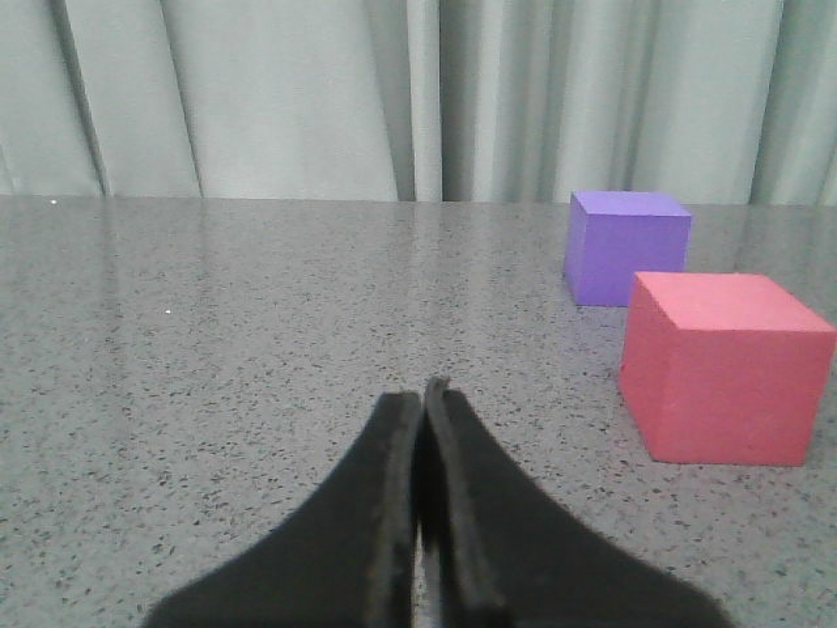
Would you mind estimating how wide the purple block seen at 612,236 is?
73 millimetres
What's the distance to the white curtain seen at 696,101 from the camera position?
617 millimetres
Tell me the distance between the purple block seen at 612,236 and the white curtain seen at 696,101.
313 millimetres
